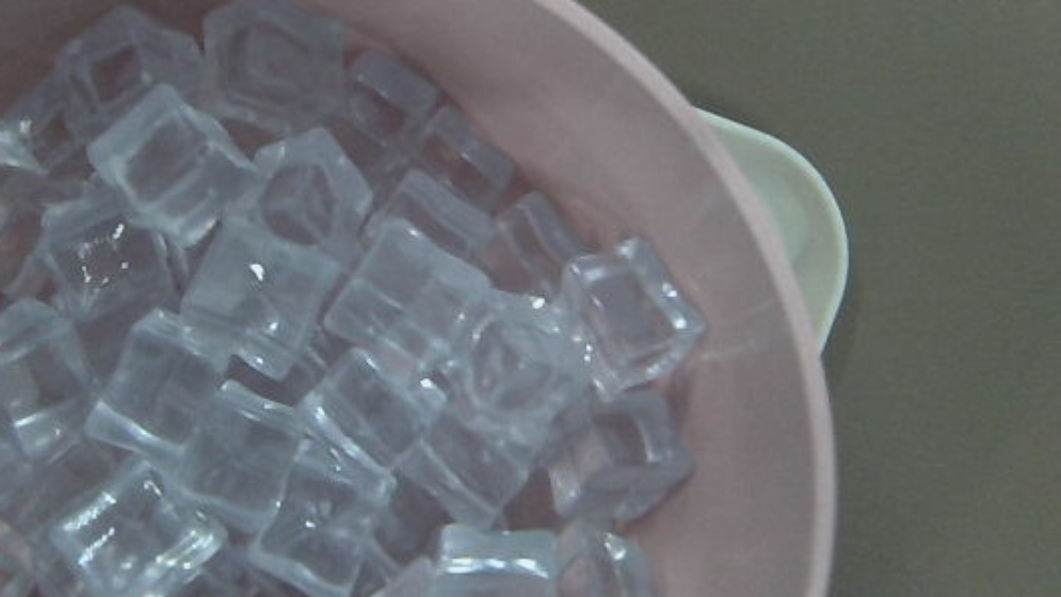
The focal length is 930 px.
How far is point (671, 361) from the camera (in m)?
0.187
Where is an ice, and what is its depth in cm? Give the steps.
Position in the image: (493, 593)
Endpoints: (433, 583), (557, 583)
Span in the image = 557 - 433 = 124 px
True span ≈ 1.8 cm
Distance = focal length · true span / span in the image = 930 · 1.8 / 124 = 13.5 cm
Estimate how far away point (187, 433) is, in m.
0.186
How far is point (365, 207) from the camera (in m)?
0.194
